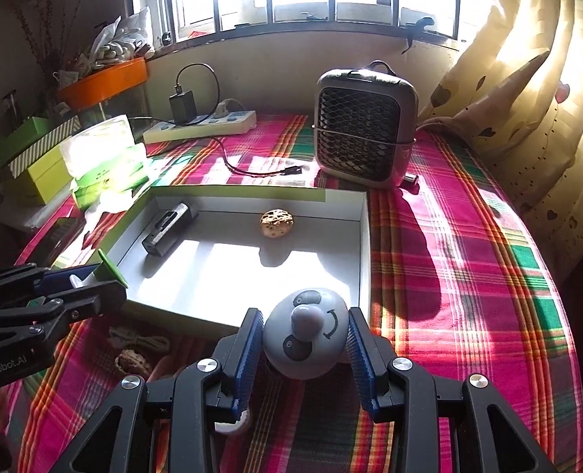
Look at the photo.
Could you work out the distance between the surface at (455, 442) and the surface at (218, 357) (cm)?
approx 8.6 centimeters
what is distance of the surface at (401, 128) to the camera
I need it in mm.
Approximately 229 millimeters.
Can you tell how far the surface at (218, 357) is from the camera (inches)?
About 3.2 inches.
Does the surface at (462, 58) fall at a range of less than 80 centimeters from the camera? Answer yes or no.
yes
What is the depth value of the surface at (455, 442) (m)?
Around 0.050 meters.
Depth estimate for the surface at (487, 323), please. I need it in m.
Around 0.159 meters.
